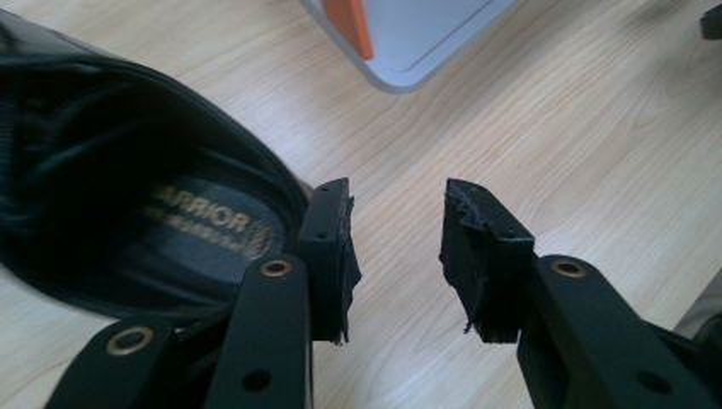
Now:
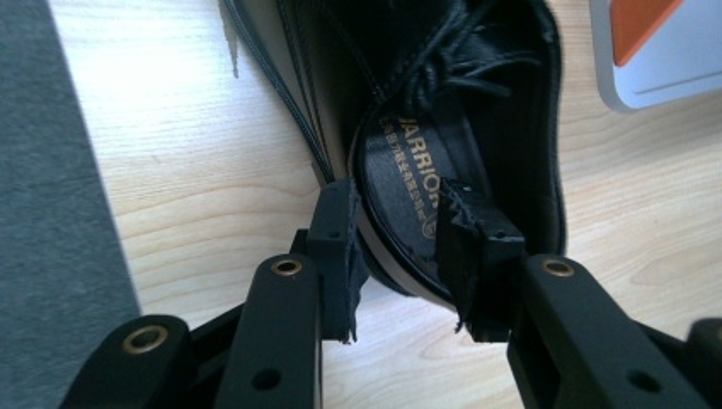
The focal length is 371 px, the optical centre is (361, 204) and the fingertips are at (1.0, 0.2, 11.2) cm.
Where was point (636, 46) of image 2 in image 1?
[363, 37]
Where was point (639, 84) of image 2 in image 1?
[403, 62]
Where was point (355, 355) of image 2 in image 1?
out of view
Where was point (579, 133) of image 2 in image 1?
[378, 134]
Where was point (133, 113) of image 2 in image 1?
out of view
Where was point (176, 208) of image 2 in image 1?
out of view
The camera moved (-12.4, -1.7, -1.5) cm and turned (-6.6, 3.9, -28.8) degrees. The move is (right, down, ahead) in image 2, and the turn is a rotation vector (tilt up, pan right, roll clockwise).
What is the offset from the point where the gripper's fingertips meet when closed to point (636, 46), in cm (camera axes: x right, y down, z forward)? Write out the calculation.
Same point in image 1: (363, 37)
Lens distortion: small
Without the rotation = (363, 37) rotated by (6.6, -3.9, 28.8) degrees = (434, 2)
Disparity in x = 434 - 636 = -202 px
Pixels from centre = 434 - 361 = 73 px
Depth = (focal length * move right - pixels from centre * move ahead) / disparity = (371 * (-12.4) - 73 * (-1.5)) / (-202) = (-4600.4 - (-109.5)) / (-202) = -4490.9 / (-202) = 22.2 cm
Right of the camera ~ 16.6 cm
Down from the camera ~ -9.6 cm
From the fingertips = (right, down, depth) - fingertips = (16.6, -9.6, 22.2) - (1.0, 0.2, 11.2) = (15.6, -9.8, 11.0) cm
Would closing now pinch that exact spot? no
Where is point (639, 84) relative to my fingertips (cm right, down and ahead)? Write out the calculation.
Same point in image 1: (403, 62)
Lens distortion: small
Without the rotation = (403, 62) rotated by (6.6, -3.9, 28.8) degrees = (456, 48)
Disparity in x = 456 - 639 = -183 px
Pixels from centre = 456 - 361 = 95 px
Depth = (focal length * move right - pixels from centre * move ahead) / disparity = (371 * (-12.4) - 95 * (-1.5)) / (-183) = (-4600.4 - (-142.5)) / (-183) = -4457.9 / (-183) = 24.4 cm
Right of the camera ~ 18.5 cm
Down from the camera ~ -8.0 cm
From the fingertips = (right, down, depth) - fingertips = (18.5, -8.0, 24.4) - (1.0, 0.2, 11.2) = (17.5, -8.2, 13.2) cm
Would closing now pinch that exact spot? no
